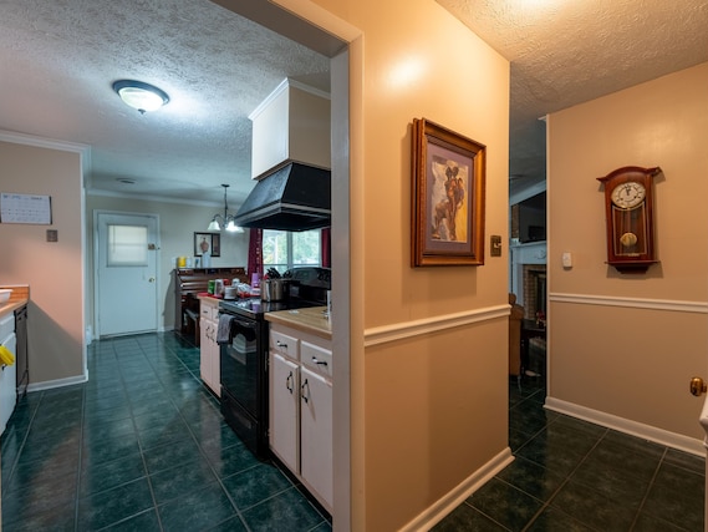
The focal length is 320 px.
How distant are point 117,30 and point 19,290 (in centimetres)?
280

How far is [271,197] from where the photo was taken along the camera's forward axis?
2277mm

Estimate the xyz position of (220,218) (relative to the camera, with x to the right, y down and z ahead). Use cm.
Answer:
(-257, -91, 614)

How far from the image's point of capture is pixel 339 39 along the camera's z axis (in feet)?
3.67

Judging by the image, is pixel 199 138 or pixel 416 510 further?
pixel 199 138

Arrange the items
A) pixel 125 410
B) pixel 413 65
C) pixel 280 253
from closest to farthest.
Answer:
pixel 413 65
pixel 125 410
pixel 280 253

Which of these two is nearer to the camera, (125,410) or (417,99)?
(417,99)

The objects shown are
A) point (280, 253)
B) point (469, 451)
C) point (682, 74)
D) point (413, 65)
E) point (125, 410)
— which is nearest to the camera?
point (413, 65)

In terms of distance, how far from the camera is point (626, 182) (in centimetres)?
220

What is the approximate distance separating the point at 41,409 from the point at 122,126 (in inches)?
97.5

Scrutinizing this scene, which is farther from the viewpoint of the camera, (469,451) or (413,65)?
(469,451)

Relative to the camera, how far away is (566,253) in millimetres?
2512

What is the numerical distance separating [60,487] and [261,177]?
2.31 meters

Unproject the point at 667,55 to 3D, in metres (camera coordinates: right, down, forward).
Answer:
(1.86, -1.25, 1.85)

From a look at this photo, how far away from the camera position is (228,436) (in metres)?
2.24

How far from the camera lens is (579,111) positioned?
2.43 m

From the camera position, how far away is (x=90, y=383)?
10.6ft

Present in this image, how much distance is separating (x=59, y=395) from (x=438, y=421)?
3.47 m

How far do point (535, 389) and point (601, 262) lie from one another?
4.36 feet

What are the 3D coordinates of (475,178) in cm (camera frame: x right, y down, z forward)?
(65, -46, 168)

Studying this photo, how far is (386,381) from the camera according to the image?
1.30m

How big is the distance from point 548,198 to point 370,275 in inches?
86.6

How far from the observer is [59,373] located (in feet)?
10.4
